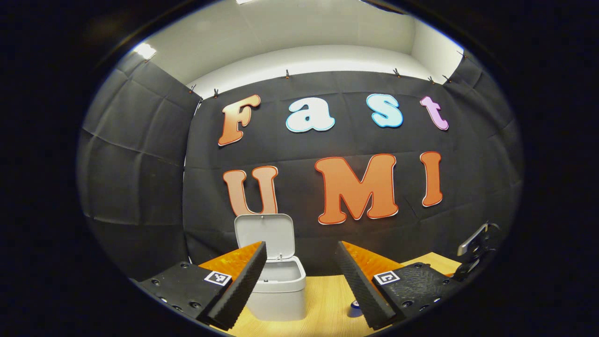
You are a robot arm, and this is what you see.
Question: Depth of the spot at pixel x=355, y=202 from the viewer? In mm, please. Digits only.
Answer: 617

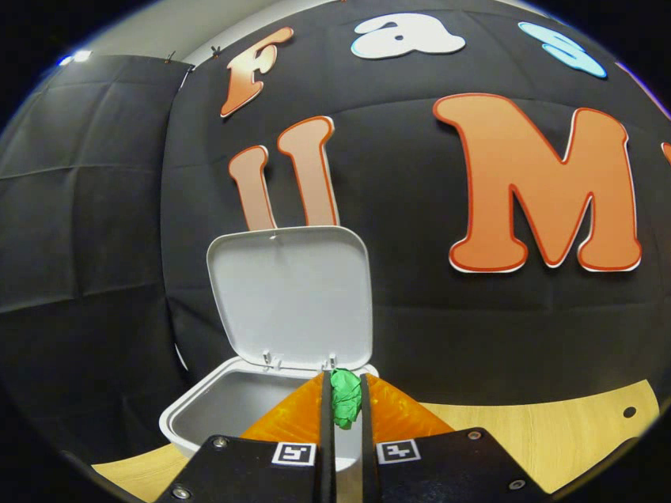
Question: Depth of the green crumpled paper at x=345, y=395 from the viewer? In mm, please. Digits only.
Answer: 119

